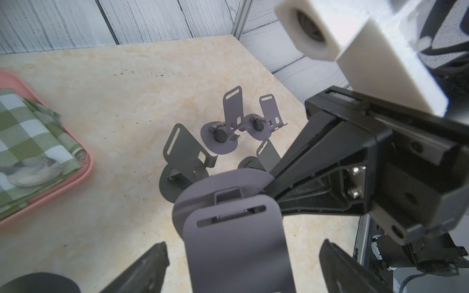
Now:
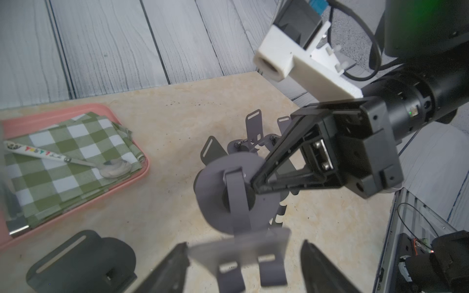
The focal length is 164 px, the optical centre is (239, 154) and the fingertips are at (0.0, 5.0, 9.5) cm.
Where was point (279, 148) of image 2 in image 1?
[295, 166]
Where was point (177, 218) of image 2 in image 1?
[139, 231]
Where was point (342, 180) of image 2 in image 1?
[368, 208]
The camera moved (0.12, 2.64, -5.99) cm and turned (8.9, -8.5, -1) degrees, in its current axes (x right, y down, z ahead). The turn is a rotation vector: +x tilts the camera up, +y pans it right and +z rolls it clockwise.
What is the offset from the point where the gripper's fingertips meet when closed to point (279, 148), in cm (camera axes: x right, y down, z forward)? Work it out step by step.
In image 1: (295, 166)
Lens distortion: small
Corrected for the turn = (295, 166) rotated by (-8.9, 8.5, 1) degrees = (325, 195)
Parallax in y = 195 - 148 = 47 px
Pixels from centre = 195 - 154 = 41 px
Depth = (focal length * move down - pixels from centre * move ahead) / parallax = (164 * 2.64 - 41 * (-5.99)) / 47 = (432.96 - (-245.59)) / 47 = 678.55 / 47 = 14.4 cm
Right of the camera = (x - centre x) * depth / focal length = (279 - 239) * 14.4 / 164 = 3.5 cm
Down from the camera = (y - centre y) * depth / focal length = (148 - 154) * 14.4 / 164 = -0.5 cm
From the fingertips = (right, down, depth) - fingertips = (3.5, -0.5, 14.4) - (0.0, 5.0, 9.5) = (3.5, -5.5, 4.9) cm
Between the fingers? no
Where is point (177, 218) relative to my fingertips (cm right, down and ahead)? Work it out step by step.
In image 1: (139, 231)
Lens distortion: small
Corrected for the turn = (139, 231) rotated by (-8.9, 8.5, 1) degrees = (161, 255)
Parallax in y = 255 - 218 = 37 px
Pixels from centre = 255 - 154 = 101 px
Depth = (focal length * move down - pixels from centre * move ahead) / parallax = (164 * 2.64 - 101 * (-5.99)) / 37 = (432.96 - (-604.99)) / 37 = 1037.95 / 37 = 28.1 cm
Right of the camera ≈ -10.8 cm
Down from the camera ≈ 10.2 cm
From the fingertips = (right, down, depth) - fingertips = (-10.8, 10.2, 28.1) - (0.0, 5.0, 9.5) = (-10.8, 5.2, 18.6) cm
Between the fingers? no
